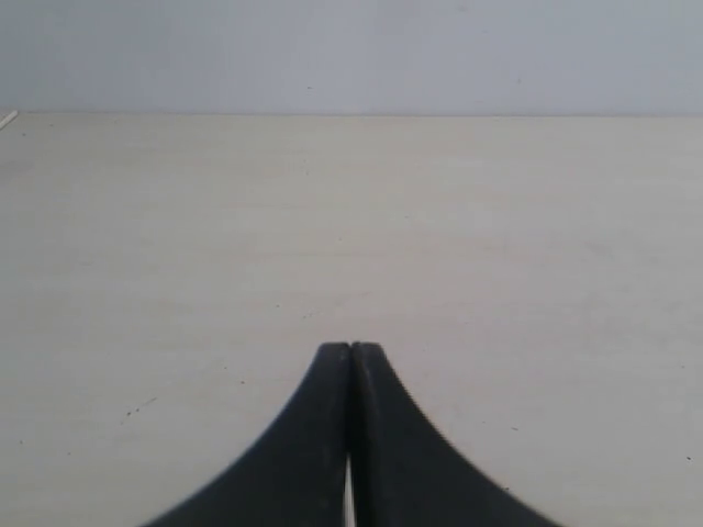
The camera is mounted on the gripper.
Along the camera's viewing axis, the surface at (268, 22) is 23.6 in out.
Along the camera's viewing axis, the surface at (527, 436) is 11.6 in out.
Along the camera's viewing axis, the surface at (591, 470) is 10.9 in out.
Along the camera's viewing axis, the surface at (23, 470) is 11.1 in out.
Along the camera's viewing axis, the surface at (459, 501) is 2.5 in out.
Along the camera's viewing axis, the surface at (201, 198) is 19.8 in out.
